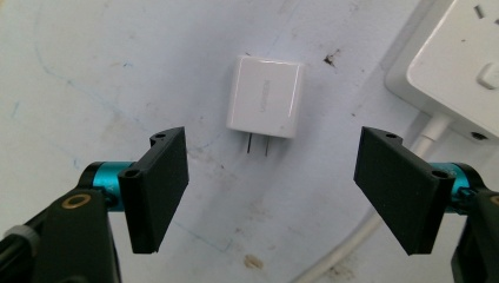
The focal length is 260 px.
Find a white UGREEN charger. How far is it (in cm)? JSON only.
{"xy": [265, 93], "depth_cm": 16.4}
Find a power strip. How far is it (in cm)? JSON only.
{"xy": [443, 76], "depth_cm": 15.0}
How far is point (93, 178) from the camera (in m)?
0.081
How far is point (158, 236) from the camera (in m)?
0.080
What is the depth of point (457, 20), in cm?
14.7
